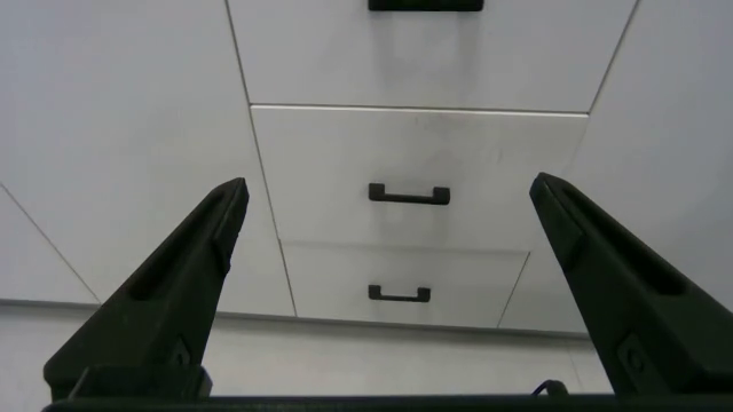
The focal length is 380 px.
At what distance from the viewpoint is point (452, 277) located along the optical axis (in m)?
0.586

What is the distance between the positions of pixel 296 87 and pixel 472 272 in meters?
0.375

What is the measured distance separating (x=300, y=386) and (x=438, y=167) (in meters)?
0.499

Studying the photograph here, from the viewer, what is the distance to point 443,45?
1.192 feet

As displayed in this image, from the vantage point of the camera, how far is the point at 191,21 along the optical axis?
35.9 centimetres

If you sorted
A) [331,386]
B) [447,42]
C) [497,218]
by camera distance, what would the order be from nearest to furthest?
[447,42]
[497,218]
[331,386]

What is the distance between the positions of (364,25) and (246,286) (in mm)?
447

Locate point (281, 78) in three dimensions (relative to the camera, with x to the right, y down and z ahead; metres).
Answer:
(-0.088, -0.141, 0.391)

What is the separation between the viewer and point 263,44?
1.211 feet

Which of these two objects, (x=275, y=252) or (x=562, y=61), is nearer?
(x=562, y=61)

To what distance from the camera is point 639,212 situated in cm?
48.9

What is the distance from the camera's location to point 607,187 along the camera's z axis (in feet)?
1.525

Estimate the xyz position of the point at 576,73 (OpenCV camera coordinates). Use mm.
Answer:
(214, -141, 377)

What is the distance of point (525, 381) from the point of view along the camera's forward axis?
0.711 meters

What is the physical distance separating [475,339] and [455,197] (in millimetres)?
408

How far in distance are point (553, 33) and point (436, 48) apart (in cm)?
11.0

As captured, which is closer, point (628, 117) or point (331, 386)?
point (628, 117)

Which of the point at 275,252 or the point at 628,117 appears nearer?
the point at 628,117

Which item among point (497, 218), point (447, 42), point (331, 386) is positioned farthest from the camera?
point (331, 386)

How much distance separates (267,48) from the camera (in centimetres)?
37.1

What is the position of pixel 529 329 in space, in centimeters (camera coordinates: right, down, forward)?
(29.5, 20.8, 67.3)

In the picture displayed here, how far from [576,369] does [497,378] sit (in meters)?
0.156

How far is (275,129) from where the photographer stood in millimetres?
429
